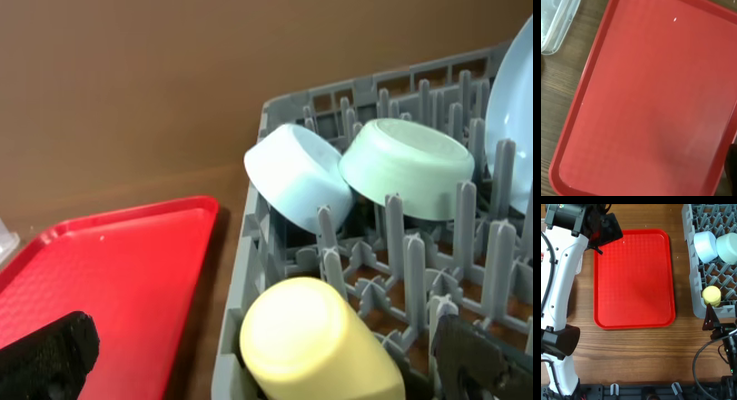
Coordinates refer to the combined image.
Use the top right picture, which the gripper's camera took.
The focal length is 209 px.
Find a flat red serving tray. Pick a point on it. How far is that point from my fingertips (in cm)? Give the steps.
Where the fingertips would meet: pixel (624, 155), depth ≈ 9.5 cm
Flat red serving tray: pixel (678, 81), depth ≈ 37.8 cm
Forward = object depth − fingertip depth = 37.8 − 9.5 = 28.3 cm
Right of the fingertips ≈ 9.5 cm
Down from the fingertips ≈ -3.4 cm
Straight-line distance = √(forward² + right² + down²) = √(28.3² + 9.5² + (-3.4)²) = 30.0 cm
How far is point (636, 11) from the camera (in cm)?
36.3
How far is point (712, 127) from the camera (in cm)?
39.0
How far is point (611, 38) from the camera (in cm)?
36.3
